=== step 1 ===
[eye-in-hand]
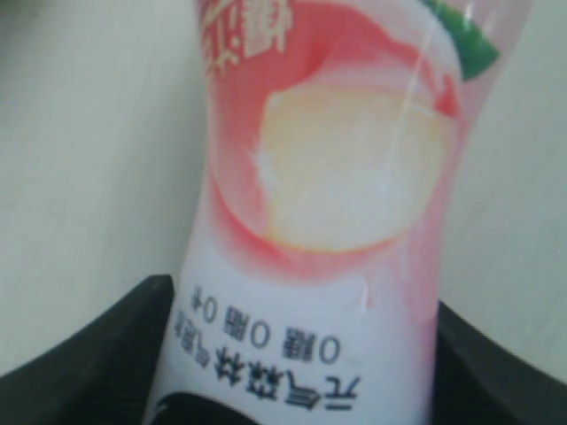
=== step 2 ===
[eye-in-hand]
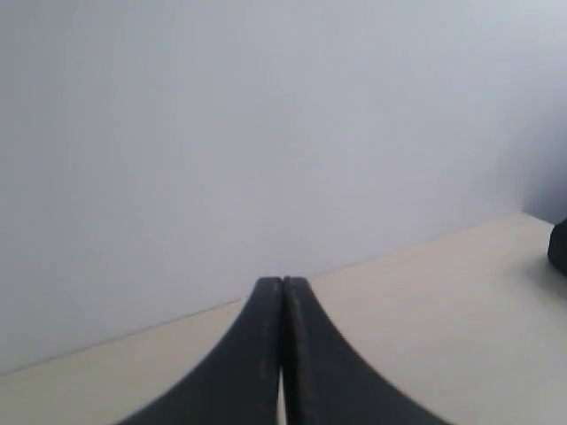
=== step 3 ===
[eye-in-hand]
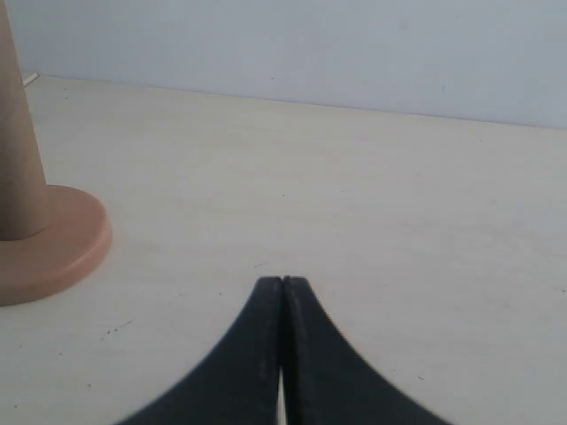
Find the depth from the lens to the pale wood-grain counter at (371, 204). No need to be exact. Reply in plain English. Close to 47 cm.
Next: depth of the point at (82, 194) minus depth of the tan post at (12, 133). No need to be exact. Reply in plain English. My estimate is 10 cm.
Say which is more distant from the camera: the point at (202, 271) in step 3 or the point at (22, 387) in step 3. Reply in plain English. The point at (202, 271) in step 3, by depth.
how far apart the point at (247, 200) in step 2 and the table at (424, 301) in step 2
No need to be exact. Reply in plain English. Roughly 34 cm.
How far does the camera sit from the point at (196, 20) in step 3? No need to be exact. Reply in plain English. I'd estimate 60 cm.
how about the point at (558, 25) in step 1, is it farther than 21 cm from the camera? nope
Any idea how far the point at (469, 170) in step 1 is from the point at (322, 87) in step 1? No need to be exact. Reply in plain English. Estimated: 8 cm.
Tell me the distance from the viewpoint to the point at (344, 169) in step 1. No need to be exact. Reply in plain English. Maybe 7 cm.
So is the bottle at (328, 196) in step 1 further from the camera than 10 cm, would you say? nope
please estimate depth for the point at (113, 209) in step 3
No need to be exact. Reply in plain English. Roughly 42 cm from the viewpoint.
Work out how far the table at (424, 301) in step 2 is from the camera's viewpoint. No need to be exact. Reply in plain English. About 72 cm from the camera.
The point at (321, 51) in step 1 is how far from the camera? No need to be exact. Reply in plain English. Around 7 cm.
